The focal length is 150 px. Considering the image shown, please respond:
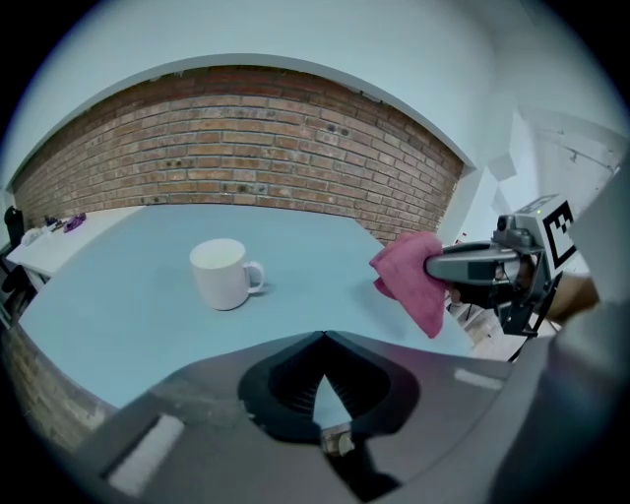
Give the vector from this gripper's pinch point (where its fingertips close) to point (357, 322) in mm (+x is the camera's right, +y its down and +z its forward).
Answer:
(63, 66, 139)

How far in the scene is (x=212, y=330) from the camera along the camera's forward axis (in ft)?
0.589

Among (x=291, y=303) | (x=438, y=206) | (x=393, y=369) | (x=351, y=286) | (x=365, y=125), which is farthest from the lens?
(x=438, y=206)

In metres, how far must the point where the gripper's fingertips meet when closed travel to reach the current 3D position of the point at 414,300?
0.127

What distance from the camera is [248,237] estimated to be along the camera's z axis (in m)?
0.427

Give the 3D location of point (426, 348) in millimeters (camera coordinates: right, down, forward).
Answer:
(202, 172, 212)

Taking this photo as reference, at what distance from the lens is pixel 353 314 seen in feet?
0.864

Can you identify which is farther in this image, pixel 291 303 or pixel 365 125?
pixel 365 125

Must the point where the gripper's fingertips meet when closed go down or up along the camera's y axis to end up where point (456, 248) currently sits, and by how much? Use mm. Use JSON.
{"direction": "up", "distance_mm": 64}

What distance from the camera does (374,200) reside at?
0.808 meters

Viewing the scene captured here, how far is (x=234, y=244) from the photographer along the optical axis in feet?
0.703

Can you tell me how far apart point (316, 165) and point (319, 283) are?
0.596 metres

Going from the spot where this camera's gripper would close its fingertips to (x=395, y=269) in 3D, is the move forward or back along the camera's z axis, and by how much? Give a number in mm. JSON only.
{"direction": "forward", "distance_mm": 63}

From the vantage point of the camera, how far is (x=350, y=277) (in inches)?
14.26

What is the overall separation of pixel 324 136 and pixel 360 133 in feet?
0.613

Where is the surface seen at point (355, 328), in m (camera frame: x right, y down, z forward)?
(0.065, 0.125, 0.237)

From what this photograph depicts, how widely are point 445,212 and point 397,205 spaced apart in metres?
0.539

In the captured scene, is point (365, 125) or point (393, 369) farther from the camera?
point (365, 125)

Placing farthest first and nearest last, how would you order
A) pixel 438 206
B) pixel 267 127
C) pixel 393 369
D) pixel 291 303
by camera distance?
1. pixel 438 206
2. pixel 267 127
3. pixel 291 303
4. pixel 393 369

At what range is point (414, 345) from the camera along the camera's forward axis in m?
0.219

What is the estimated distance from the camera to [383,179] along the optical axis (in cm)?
74.5

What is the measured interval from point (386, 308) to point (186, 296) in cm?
39.0

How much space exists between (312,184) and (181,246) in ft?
1.990

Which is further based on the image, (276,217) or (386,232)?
(386,232)

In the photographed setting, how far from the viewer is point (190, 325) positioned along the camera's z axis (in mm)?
173

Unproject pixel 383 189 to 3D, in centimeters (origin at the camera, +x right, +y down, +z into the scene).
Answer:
(38.0, -38.9, 77.9)

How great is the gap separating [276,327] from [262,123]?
0.762m
